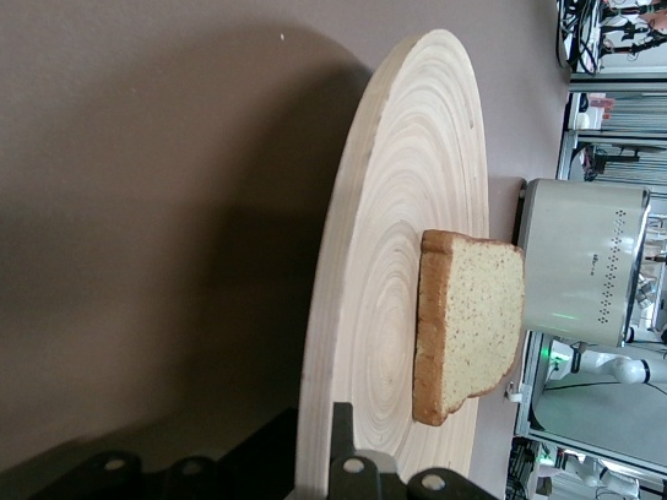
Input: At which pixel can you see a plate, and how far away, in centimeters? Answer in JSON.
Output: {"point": [401, 196], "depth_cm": 18.7}
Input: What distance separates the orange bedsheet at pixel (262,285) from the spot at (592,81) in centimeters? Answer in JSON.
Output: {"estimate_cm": null}
